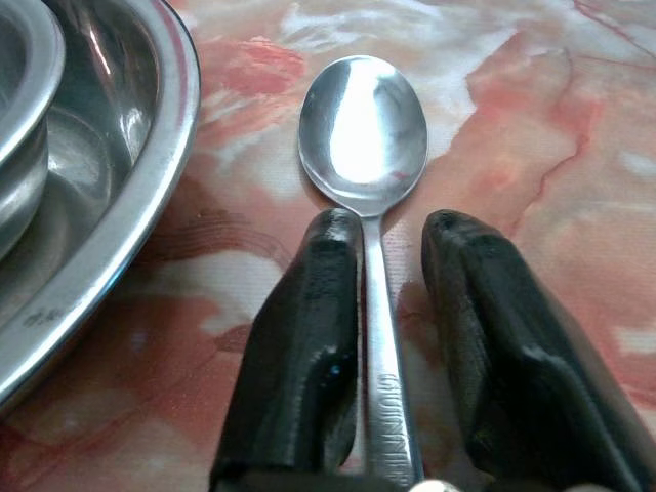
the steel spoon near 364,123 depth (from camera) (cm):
14.1
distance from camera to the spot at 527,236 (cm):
12.1
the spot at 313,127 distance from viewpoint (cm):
14.5
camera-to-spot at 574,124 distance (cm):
15.5
